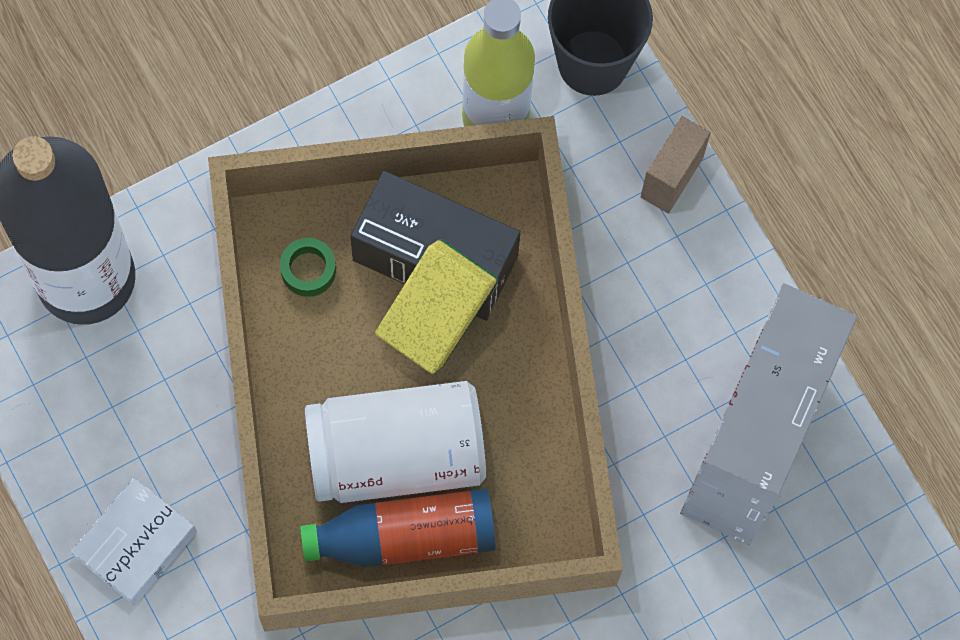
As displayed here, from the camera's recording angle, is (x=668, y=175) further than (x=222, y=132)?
No

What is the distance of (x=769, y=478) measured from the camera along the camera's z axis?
201.9 centimetres

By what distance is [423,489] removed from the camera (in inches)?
85.05

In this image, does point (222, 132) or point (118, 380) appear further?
point (222, 132)

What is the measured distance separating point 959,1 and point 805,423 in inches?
55.83

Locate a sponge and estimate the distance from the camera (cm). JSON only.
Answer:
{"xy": [436, 305], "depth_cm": 216.5}

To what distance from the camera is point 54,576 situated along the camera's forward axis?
2.187 m

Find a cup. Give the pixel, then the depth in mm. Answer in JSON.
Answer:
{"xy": [598, 40], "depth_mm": 2328}

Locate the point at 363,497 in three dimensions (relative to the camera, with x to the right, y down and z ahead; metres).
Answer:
(-0.097, 0.148, 2.158)

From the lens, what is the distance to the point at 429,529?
2149mm

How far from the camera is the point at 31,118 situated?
10.650 feet

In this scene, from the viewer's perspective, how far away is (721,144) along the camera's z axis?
128.06 inches

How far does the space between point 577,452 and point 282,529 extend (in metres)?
0.261

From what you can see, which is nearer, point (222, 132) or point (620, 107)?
point (620, 107)

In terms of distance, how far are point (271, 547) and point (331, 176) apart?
1.081ft

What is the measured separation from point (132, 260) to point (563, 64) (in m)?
0.413

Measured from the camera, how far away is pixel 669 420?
7.332 feet

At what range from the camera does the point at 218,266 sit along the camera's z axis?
226.7 centimetres

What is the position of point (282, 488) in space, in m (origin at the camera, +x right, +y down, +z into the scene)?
(-0.169, 0.144, 2.209)
